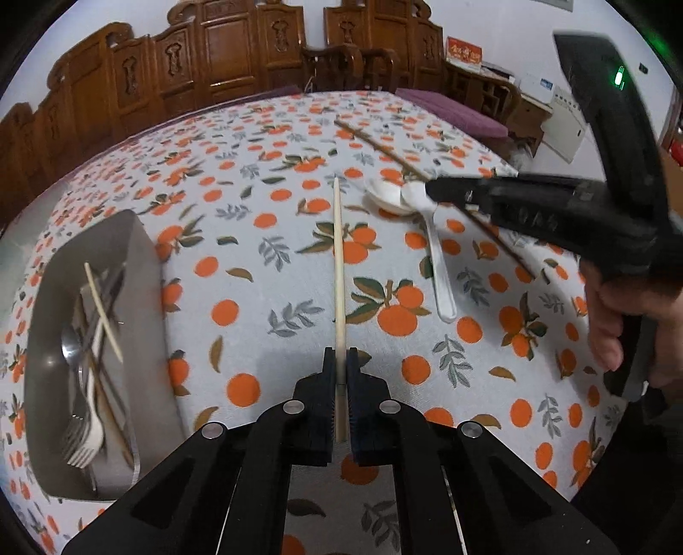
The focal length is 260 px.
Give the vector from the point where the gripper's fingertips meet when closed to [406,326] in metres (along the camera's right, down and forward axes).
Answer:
(0.044, -0.011, 0.042)

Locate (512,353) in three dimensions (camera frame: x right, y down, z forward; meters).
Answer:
(0.128, 0.047, 0.161)

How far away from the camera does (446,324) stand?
0.570 ft

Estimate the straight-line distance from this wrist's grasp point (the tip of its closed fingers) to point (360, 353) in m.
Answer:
0.032

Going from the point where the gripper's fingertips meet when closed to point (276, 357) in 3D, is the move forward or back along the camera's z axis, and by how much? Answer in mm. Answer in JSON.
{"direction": "forward", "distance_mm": 25}

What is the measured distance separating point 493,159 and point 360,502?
19.20 inches

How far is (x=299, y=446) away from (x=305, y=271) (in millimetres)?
142

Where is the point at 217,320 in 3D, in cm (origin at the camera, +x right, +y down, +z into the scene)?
(-8.5, 2.1, 16.6)

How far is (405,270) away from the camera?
0.199m

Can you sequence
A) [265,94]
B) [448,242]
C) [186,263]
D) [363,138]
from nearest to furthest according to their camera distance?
[186,263], [448,242], [363,138], [265,94]

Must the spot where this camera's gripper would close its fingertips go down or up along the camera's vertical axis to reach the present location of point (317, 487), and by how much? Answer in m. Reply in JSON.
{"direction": "down", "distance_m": 0.072}

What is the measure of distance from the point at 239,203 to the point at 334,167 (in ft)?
0.384

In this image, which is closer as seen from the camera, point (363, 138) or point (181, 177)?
point (181, 177)

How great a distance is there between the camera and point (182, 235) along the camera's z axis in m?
0.211

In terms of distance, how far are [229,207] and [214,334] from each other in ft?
0.449

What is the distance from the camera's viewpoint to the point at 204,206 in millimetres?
235

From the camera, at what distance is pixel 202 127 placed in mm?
382

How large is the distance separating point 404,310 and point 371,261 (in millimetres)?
47

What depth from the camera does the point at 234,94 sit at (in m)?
0.840

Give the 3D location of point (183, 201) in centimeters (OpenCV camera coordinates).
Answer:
(-17.4, -9.8, 24.1)

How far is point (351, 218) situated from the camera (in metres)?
0.229

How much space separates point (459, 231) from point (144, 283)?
0.882 feet

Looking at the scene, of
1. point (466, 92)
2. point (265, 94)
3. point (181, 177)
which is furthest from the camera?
point (466, 92)

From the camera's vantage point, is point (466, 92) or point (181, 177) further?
point (466, 92)

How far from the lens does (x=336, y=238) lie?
0.204 meters

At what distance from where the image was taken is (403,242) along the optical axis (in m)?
0.217

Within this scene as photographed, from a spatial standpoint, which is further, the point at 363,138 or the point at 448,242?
the point at 363,138
